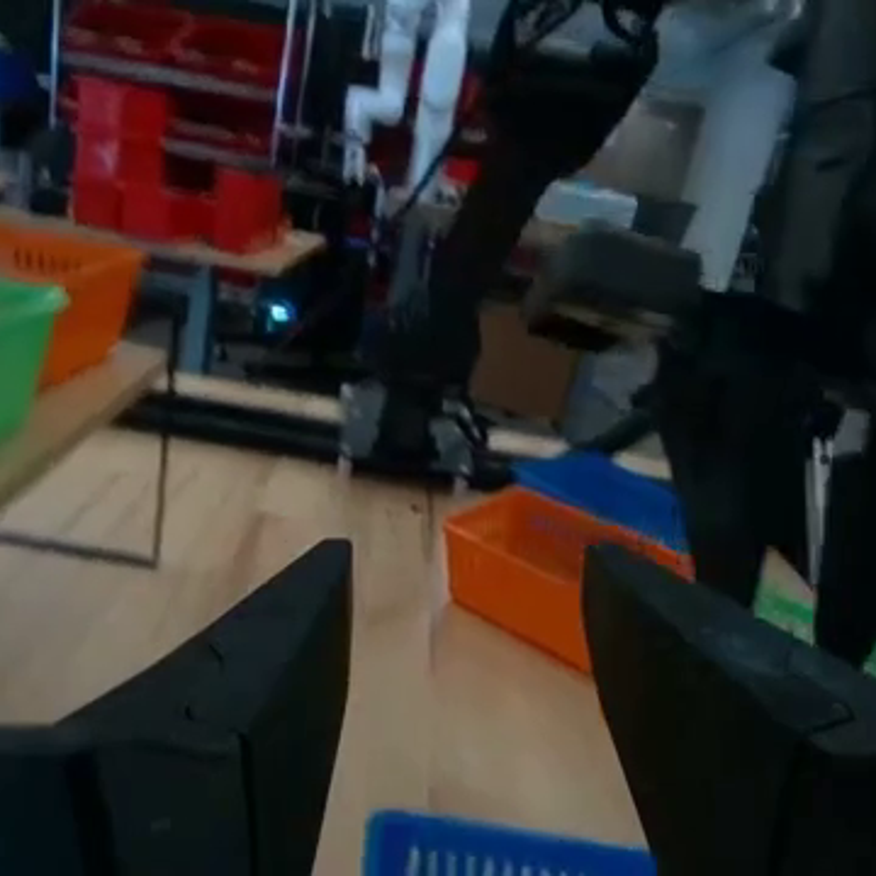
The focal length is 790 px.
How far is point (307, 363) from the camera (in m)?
3.381
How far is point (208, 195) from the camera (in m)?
2.254
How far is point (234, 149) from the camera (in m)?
4.082
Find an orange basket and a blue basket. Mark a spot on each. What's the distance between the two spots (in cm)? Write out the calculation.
Orange basket: at (519, 536), depth: about 62.6 cm
Blue basket: at (422, 838), depth: about 29.1 cm
Offset across the image: about 11.1 cm
Depth offset = 62.6 - 29.1 = 33.5 cm
Total distance = sqrt(offset across the image^2 + depth offset^2) = sqrt(11.1^2 + 33.5^2) = 35.3 cm
